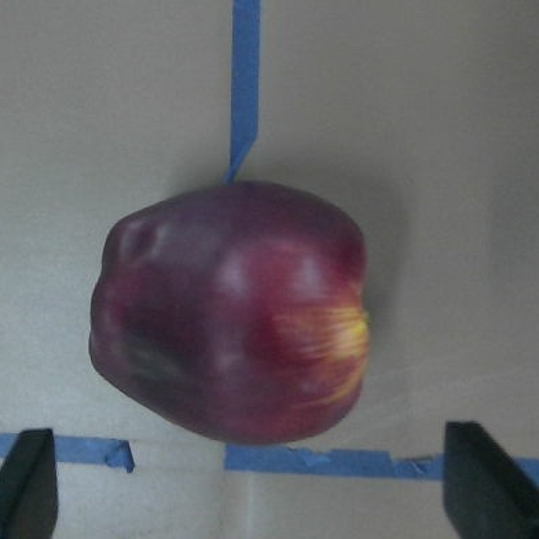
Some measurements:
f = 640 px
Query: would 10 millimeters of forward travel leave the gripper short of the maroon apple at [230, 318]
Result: Yes
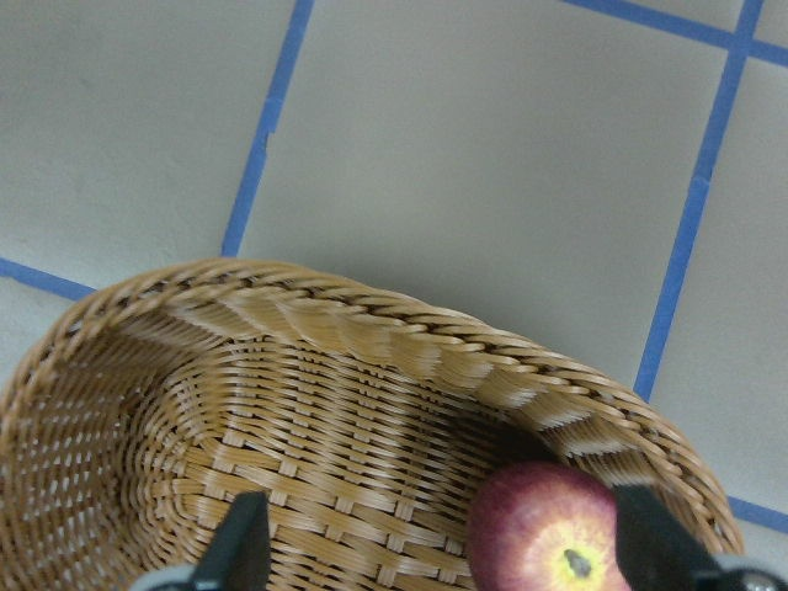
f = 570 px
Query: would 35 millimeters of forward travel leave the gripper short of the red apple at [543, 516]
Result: Yes
